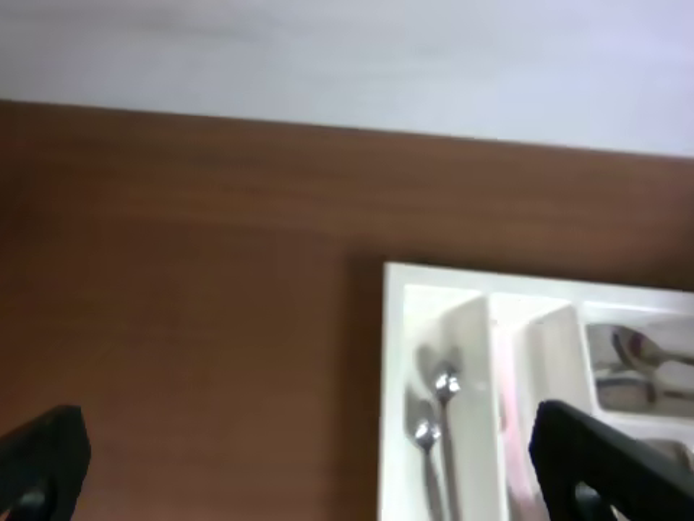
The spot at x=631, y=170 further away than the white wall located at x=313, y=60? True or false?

True.

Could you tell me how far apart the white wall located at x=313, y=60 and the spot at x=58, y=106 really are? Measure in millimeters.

328 millimeters.

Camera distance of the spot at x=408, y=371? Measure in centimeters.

44.5 centimeters.

